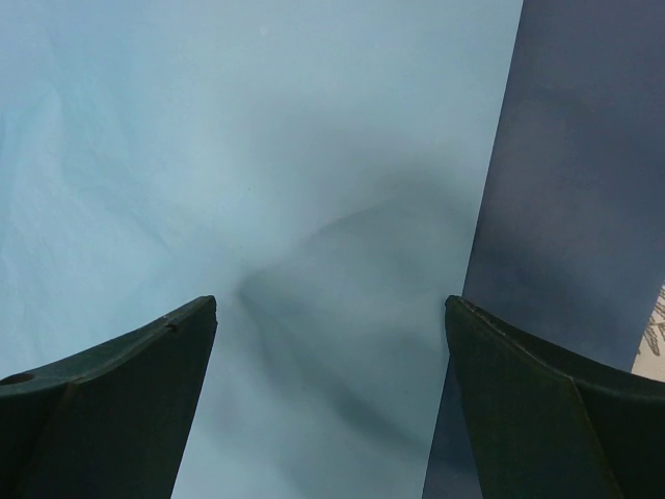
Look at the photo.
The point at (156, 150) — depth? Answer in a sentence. The distance from the camera to the point at (156, 150) is 19 cm.
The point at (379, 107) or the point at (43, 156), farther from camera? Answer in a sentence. Comparing the point at (379, 107) with the point at (43, 156), the object at greater depth is the point at (43, 156).
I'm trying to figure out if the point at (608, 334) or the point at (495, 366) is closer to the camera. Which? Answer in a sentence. Checking the point at (608, 334) against the point at (495, 366), the one with less depth is the point at (495, 366).
